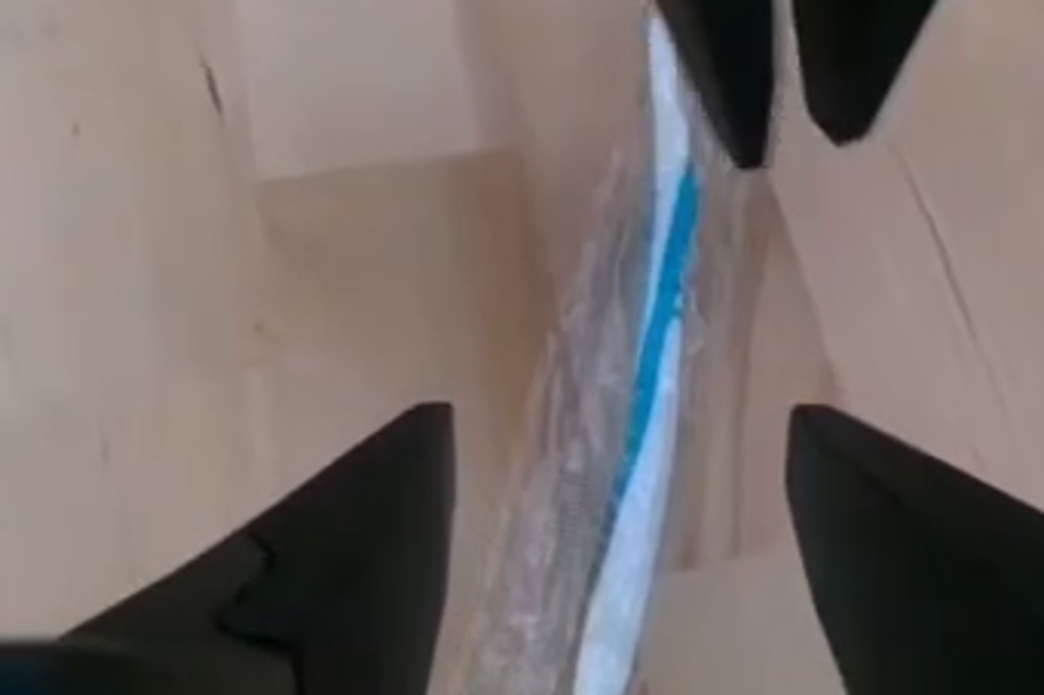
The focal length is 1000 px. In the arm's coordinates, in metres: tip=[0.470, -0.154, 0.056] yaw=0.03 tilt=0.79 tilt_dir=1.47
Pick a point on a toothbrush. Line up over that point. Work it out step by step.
Toothbrush: at (613, 613)
Where the gripper would land: (558, 542)
Gap right in the image ≈ 0.009 m
Gap up in the image ≈ -0.011 m
Image right, in the arm's axes = (cos(yaw), sin(yaw)) = (cos(0.03), sin(0.03)) = (1.000, 0.030)
Image up, in the arm's axes = (-sin(yaw), cos(yaw)) = (-0.030, 1.000)
Move = gap right × image right + gap up × image up = 0.009 × (1.000, 0.030) + (-0.011) × (-0.030, 1.000) = (0.009, -0.011) m
New position = tip + move = (0.470, -0.154) + (0.009, -0.011) = (0.479, -0.165) m
Length of the move = √(0.009² + (-0.011)²) = 0.014 m
Already lined up (within 0.02 m)? 0.014 < 0.02, so yes
